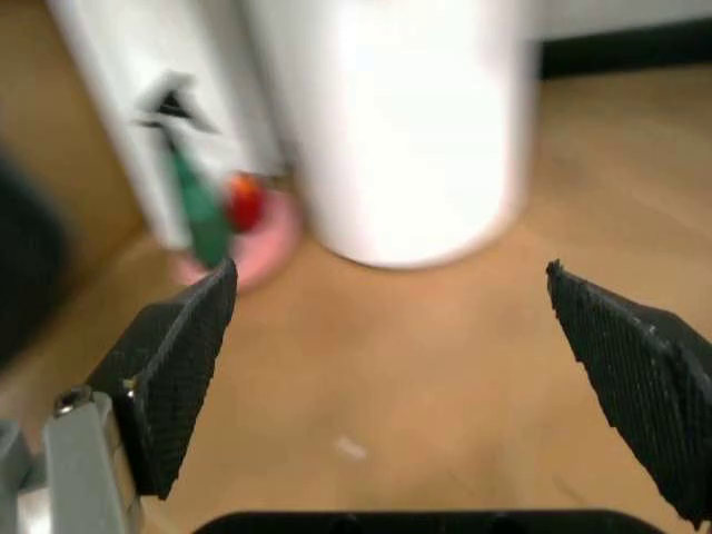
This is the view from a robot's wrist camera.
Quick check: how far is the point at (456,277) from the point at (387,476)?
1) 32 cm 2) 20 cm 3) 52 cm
2) 20 cm
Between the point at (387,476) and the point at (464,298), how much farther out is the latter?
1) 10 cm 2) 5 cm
1) 10 cm
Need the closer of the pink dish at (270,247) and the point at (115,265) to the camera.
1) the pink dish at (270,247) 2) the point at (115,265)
1) the pink dish at (270,247)
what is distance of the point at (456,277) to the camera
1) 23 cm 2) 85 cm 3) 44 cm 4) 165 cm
3) 44 cm
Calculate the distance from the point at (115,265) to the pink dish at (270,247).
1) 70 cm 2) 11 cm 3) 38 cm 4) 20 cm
3) 38 cm
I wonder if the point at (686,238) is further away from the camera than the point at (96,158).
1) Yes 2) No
2) No
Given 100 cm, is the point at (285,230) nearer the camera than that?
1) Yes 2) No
1) Yes
